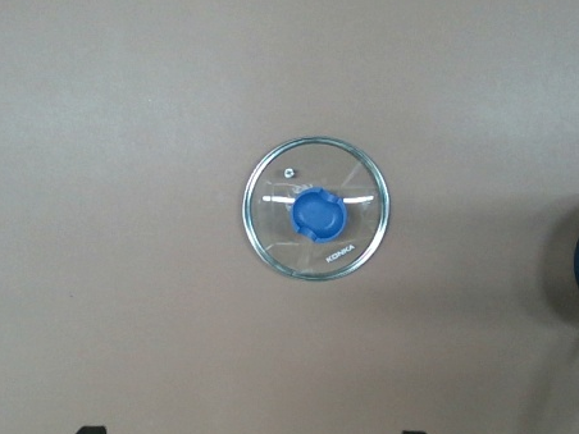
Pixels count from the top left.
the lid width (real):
17.3 cm
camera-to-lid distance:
54.3 cm
